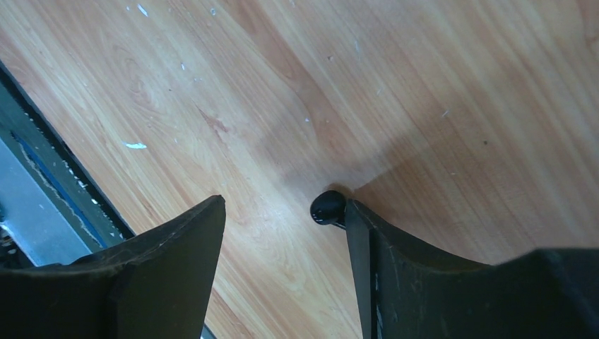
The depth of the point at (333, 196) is 15 centimetres.
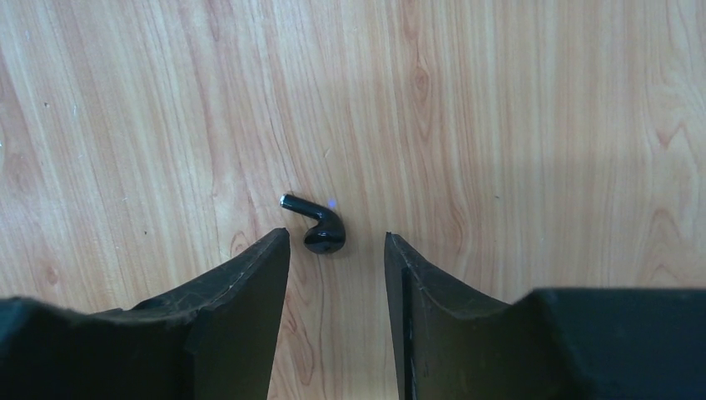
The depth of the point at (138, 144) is 15 centimetres.
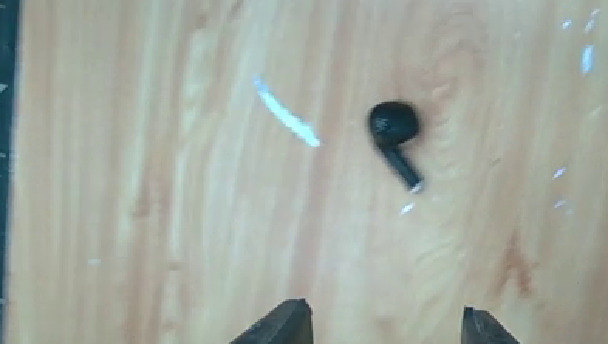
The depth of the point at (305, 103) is 25 centimetres.
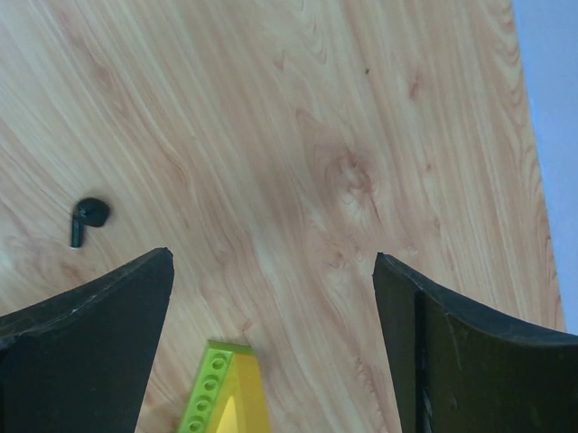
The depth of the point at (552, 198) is 31 centimetres.
